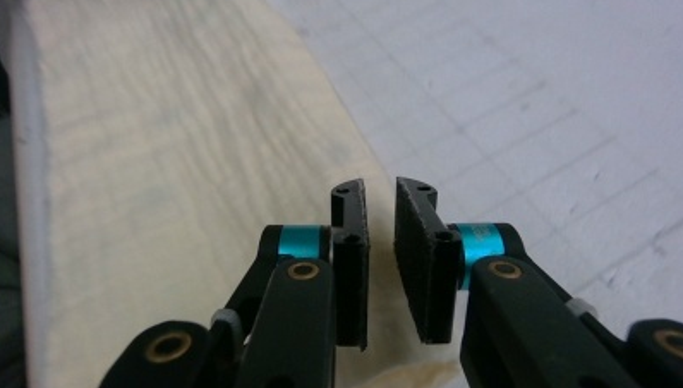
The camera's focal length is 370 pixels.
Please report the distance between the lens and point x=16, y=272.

about 275 millimeters

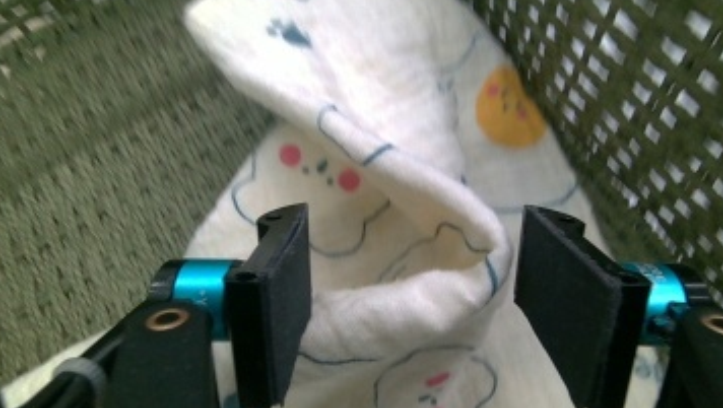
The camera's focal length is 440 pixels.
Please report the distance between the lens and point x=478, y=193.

about 172 millimeters

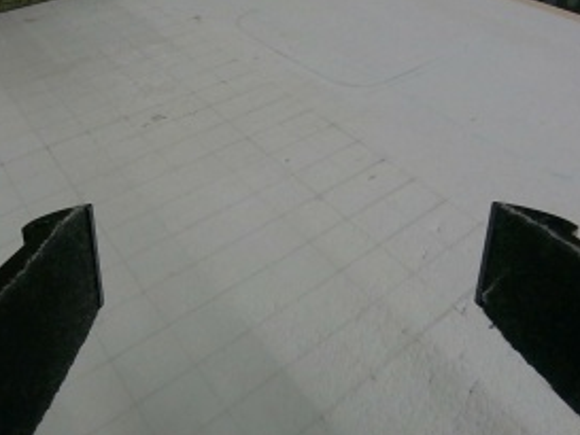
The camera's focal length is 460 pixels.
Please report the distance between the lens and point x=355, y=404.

about 158 millimeters

